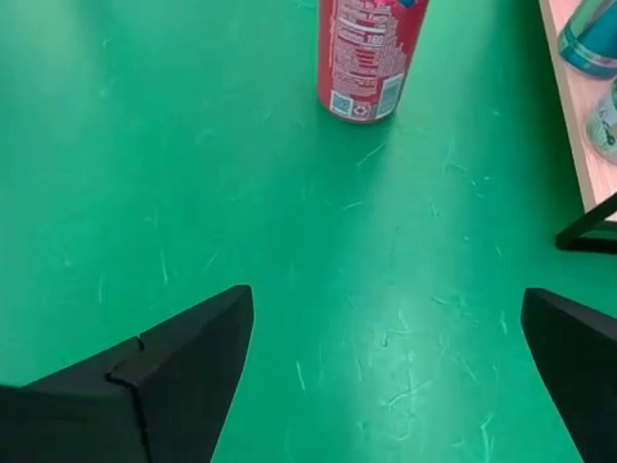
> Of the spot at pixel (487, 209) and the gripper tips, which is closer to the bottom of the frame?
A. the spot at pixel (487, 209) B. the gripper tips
B. the gripper tips
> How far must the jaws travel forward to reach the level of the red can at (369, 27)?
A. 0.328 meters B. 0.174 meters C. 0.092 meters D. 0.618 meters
B. 0.174 meters
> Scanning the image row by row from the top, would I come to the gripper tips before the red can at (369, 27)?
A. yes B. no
B. no
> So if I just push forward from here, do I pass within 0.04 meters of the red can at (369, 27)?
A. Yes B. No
B. No
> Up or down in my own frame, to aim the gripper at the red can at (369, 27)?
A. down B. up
B. up
